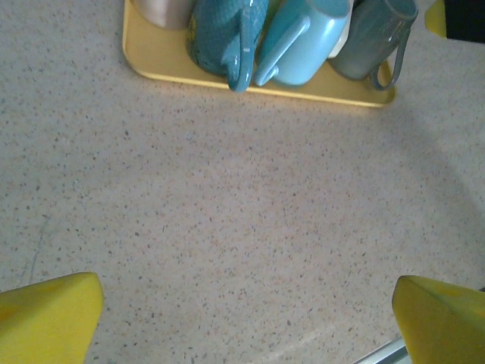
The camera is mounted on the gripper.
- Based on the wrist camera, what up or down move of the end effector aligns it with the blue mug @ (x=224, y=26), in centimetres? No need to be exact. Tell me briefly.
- Approximately 8 centimeters up.
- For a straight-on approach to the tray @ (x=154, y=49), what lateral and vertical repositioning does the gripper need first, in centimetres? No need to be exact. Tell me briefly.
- Move 11 centimeters to the left and 5 centimeters up.
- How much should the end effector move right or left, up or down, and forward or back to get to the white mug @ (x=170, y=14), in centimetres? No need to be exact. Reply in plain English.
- Approximately 9 centimeters to the left, 9 centimeters up and 33 centimeters forward.
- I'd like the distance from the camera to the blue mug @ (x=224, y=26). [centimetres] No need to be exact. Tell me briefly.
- Approximately 29 centimeters.
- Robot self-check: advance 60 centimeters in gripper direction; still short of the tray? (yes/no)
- No
